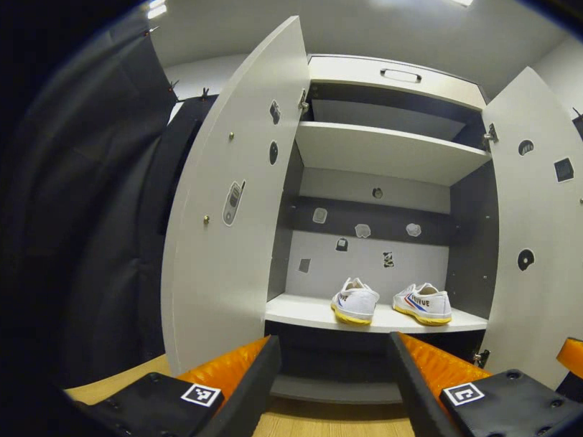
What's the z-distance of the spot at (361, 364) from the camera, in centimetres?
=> 55.3 centimetres
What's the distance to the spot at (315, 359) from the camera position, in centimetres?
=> 58.4 centimetres
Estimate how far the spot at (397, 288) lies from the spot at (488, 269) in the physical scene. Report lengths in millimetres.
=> 296 millimetres
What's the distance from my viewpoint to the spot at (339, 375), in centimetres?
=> 49.1 centimetres
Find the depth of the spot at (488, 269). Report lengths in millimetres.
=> 370 millimetres
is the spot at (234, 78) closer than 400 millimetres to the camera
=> yes
